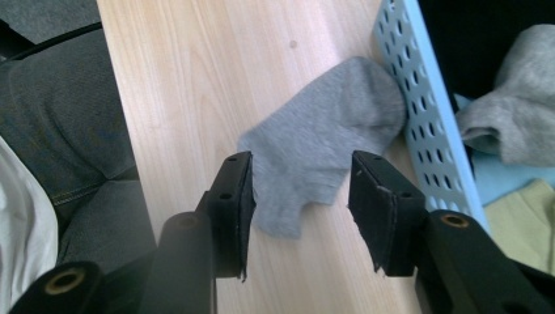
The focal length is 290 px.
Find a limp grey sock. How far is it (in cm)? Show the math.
Location: (342, 117)
Endpoints: (281, 109), (345, 173)
Apparent size = √((345 − 281)² + (173 − 109)²) = 91 px
True size ≈ 6.8 cm
Distance from the camera = focal length × true size ÷ apparent size = 290 × 6.8 ÷ 91 = 21.7 cm
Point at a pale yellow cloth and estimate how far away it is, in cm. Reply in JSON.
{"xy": [521, 213], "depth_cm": 18.9}
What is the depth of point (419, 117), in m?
0.165
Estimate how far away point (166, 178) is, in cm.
23.0
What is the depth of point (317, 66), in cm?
21.7
